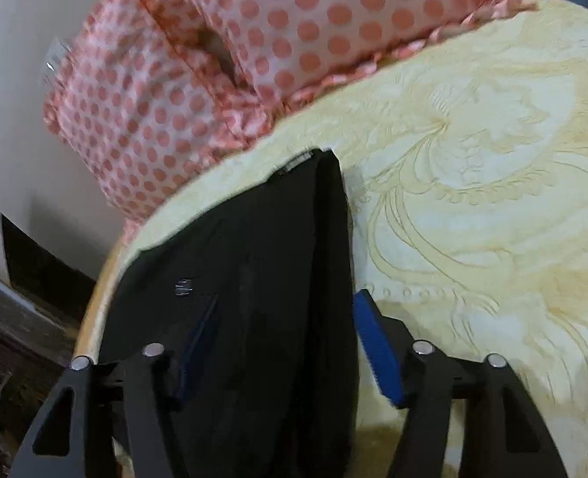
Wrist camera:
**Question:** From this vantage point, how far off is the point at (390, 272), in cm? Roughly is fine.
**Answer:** ~13 centimetres

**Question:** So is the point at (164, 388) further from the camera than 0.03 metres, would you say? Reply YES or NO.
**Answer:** YES

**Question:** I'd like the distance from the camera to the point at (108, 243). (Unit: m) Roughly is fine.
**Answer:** ~0.90 metres

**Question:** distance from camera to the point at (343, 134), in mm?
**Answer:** ~230 millimetres

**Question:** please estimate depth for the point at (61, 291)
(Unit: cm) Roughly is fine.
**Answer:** ~86 centimetres

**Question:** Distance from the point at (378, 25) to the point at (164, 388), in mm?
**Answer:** ~355 millimetres

